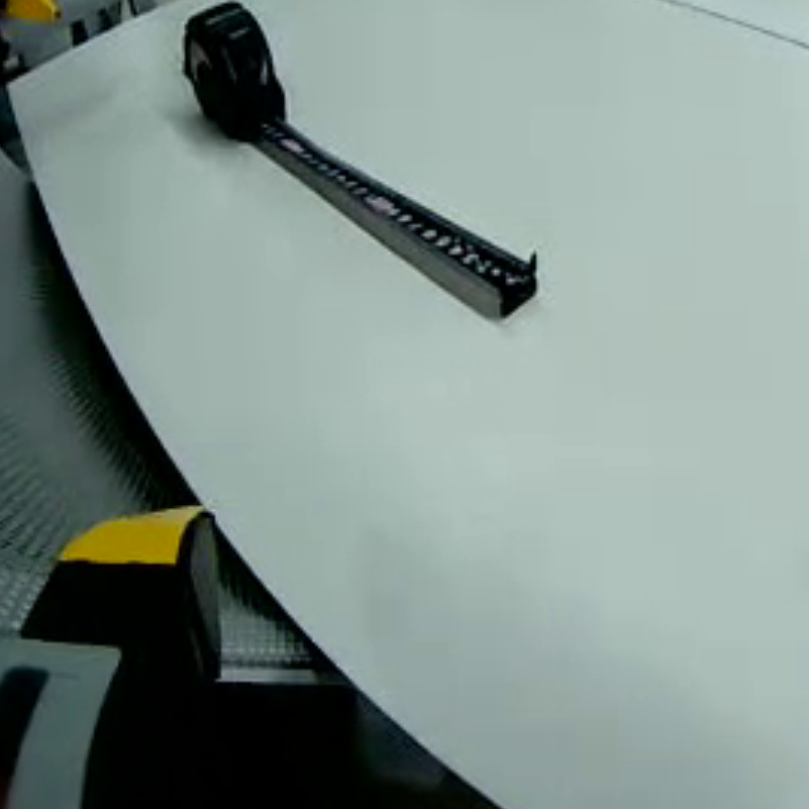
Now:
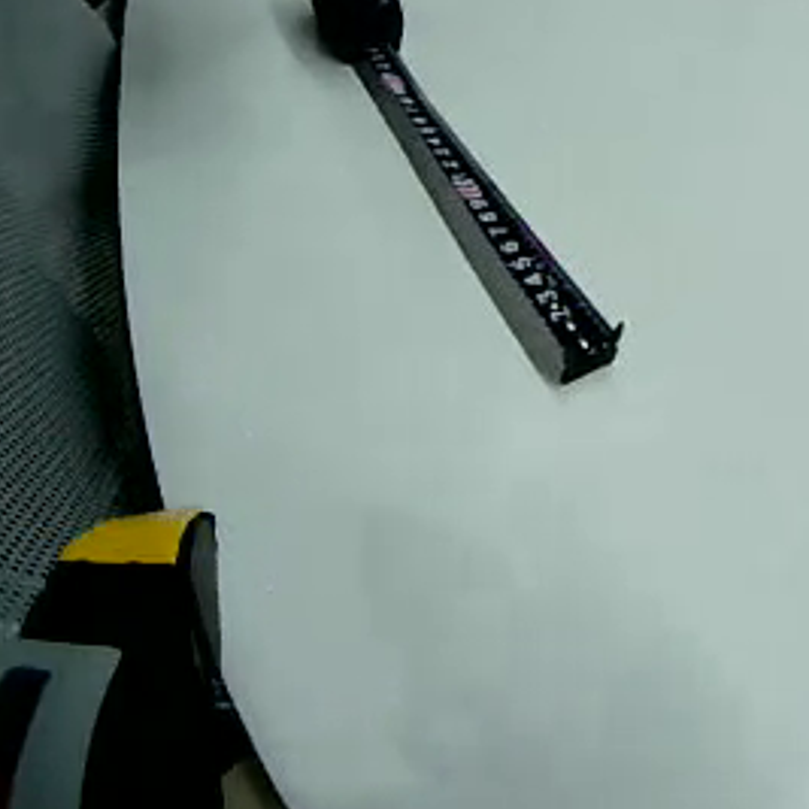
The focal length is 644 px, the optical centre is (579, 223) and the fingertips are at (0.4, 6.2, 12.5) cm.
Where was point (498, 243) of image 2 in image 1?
[419, 234]
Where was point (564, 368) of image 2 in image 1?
[501, 305]
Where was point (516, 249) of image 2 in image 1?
[435, 234]
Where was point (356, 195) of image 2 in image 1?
[287, 234]
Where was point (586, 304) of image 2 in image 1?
[502, 253]
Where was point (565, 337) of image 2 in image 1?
[495, 281]
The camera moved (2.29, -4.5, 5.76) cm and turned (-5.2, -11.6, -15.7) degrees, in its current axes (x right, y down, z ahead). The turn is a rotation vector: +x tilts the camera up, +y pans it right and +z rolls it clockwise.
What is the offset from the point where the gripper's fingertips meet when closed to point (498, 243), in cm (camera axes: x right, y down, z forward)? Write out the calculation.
In image 1: (419, 234)
Lens distortion: small
With the camera's turn undone = (419, 234) rotated by (5.2, 11.6, 15.7) degrees = (561, 151)
Parallax in y = 151 - 243 = -92 px
Pixels from centre = 151 - 223 = -72 px
Depth = (focal length · move down - pixels from centre · move ahead) / parallax = (644 · (-4.5) - (-72) · 5.76) / (-92) = (-2898 - (-414.72)) / (-92) = -2483.28 / (-92) = 27.0 cm
Right of the camera = (x - centre x) · depth / focal length = (498 - 579) · 27.0 / 644 = -3.4 cm
Down from the camera = (y - centre y) · depth / focal length = (243 - 223) · 27.0 / 644 = 0.8 cm
Offset = (right, down, depth) - fingertips = (-3.4, 0.8, 27.0) - (0.4, 6.2, 12.5) = (-3.8, -5.4, 14.5) cm
Would closing now pinch that exact spot? no
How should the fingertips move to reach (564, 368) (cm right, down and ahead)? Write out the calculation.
In image 1: (501, 305)
Lens distortion: small
With the camera's turn undone = (501, 305) rotated by (5.2, 11.6, 15.7) degrees = (619, 240)
Parallax in y = 240 - 368 = -128 px
Pixels from centre = 240 - 223 = 17 px
Depth = (focal length · move down - pixels from centre · move ahead) / parallax = (644 · (-4.5) - 17 · 5.76) / (-128) = (-2898 - 97.92) / (-128) = -2995.92 / (-128) = 23.4 cm
Right of the camera = (x - centre x) · depth / focal length = (564 - 579) · 23.4 / 644 = -0.5 cm
Down from the camera = (y - centre y) · depth / focal length = (368 - 223) · 23.4 / 644 = 5.3 cm
Offset = (right, down, depth) - fingertips = (-0.5, 5.3, 23.4) - (0.4, 6.2, 12.5) = (-0.9, -0.9, 10.9) cm
Would closing now pinch that exact spot? no
